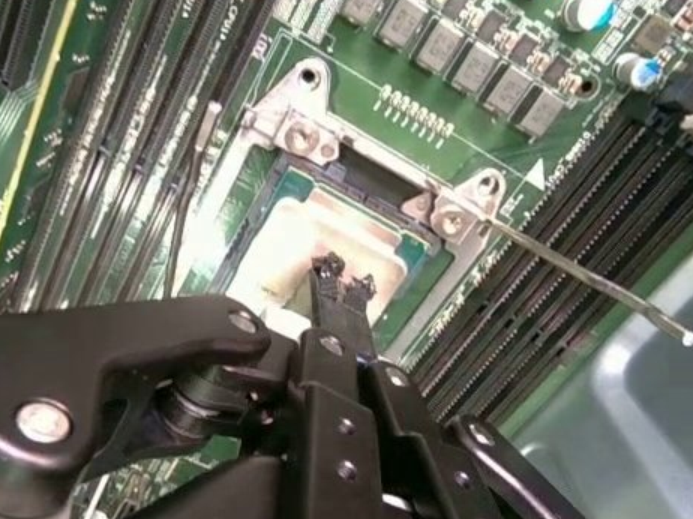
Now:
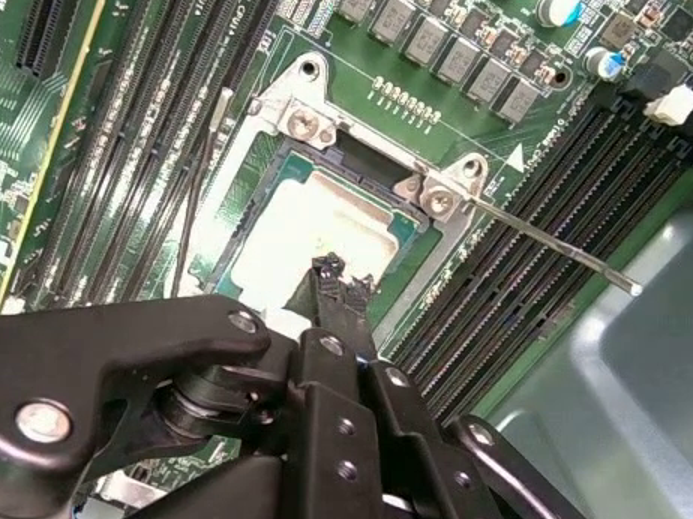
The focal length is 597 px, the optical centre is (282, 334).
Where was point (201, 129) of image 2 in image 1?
[189, 144]
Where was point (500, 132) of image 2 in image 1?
[519, 146]
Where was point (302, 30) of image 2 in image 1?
[301, 34]
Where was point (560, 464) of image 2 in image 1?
[583, 508]
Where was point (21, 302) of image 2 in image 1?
out of view
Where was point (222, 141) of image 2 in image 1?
[213, 156]
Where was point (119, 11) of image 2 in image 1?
[95, 13]
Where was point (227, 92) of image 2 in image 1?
[215, 107]
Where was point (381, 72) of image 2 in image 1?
[389, 80]
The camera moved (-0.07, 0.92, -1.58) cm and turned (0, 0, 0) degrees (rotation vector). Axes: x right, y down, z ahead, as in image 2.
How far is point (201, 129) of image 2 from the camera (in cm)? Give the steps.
Same point in image 1: (189, 144)
Lens distortion: small
With the camera's turn undone = (189, 144) rotated by (0, 0, 0) degrees = (189, 144)
Parallax in y = 144 - 129 = 15 px
Pixels from centre = 144 - 334 = -190 px
Depth = (focal length × move down - pixels from centre × move ahead) / parallax = (597 × 0.92 - (-190) × (-1.58)) / 15 = (549.24 - 300.2) / 15 = 249.04 / 15 = 16.6 cm
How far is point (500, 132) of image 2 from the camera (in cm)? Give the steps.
Same point in image 1: (519, 146)
Lens distortion: small
With the camera's turn undone = (519, 146) rotated by (0, 0, 0) degrees = (519, 146)
Parallax in x = 519 - 500 = 19 px
Pixels from centre = 519 - 282 = 237 px
Depth = (focal length × move right - pixels from centre × move ahead) / parallax = (597 × (-0.07) - 237 × (-1.58)) / 19 = (-41.79 - (-374.46)) / 19 = 332.67 / 19 = 17.5 cm
